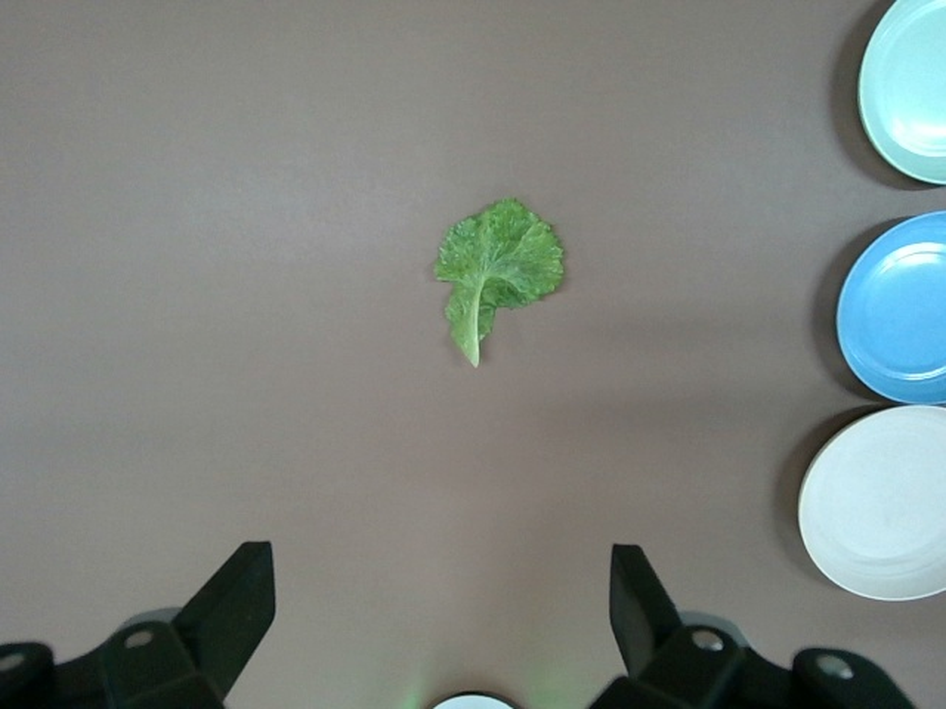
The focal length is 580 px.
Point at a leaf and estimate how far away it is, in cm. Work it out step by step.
Location: (500, 254)
Edges: (445, 314), (541, 220)
Apparent span = sqrt((541 - 445)^2 + (314 - 220)^2) = 134 px
Actual span ≈ 14.1 cm
Distance = focal length * actual span / apparent span = 580 * 14.1 / 134 = 61.0 cm
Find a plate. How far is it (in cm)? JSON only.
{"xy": [872, 501], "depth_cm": 62.7}
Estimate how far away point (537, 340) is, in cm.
62.1
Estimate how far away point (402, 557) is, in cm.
67.5
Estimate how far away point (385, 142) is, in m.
0.587
